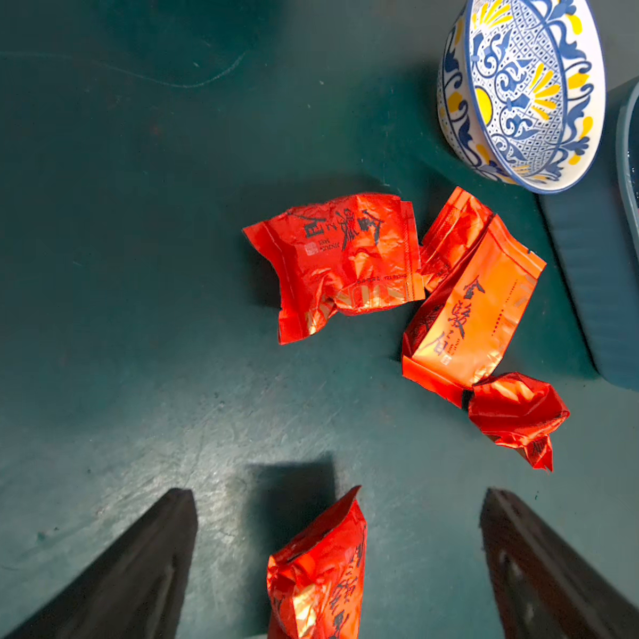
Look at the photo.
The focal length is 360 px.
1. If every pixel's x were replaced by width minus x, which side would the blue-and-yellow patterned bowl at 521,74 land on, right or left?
left
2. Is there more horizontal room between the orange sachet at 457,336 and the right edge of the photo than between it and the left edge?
no
